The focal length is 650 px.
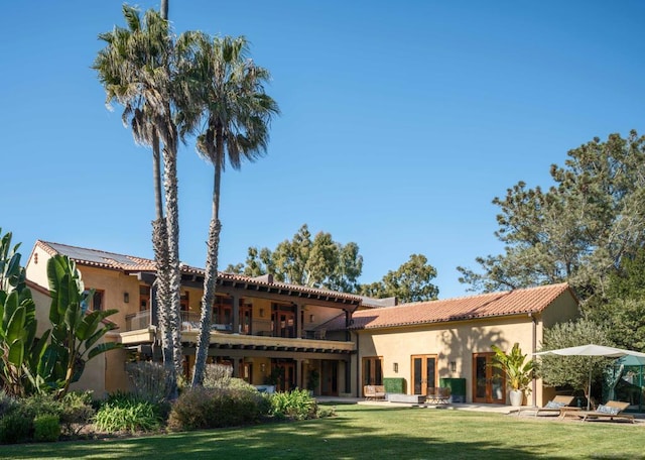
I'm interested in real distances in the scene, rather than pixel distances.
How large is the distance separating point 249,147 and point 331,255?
39567mm

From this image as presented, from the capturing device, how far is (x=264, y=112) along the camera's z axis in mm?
23672

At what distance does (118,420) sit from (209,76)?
1185 centimetres

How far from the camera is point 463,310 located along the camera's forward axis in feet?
99.8

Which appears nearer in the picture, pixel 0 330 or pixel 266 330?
pixel 0 330

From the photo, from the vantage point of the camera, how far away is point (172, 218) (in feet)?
73.2

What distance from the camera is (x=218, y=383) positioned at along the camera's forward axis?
22.6 meters

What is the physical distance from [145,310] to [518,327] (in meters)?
16.7

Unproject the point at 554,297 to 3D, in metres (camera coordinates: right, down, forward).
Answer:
(9.53, 2.75, 26.84)

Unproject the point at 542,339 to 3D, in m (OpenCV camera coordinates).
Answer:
(8.77, 4.35, 26.06)

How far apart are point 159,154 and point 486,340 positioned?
15862 millimetres

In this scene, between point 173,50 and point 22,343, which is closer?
point 22,343

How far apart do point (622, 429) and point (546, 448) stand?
508 cm

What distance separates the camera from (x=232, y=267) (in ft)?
223

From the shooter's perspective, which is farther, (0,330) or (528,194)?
(528,194)

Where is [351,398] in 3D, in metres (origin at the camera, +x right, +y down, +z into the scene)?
(1.48, 8.71, 33.78)

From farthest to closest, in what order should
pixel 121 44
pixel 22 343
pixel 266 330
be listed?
pixel 266 330 > pixel 121 44 > pixel 22 343

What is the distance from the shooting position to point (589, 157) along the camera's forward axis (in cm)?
4000

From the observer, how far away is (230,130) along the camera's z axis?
23.5 metres

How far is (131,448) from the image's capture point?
44.5ft

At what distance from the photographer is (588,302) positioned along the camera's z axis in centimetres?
3388

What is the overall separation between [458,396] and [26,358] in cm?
1805

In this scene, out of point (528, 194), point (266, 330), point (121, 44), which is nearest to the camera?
point (121, 44)
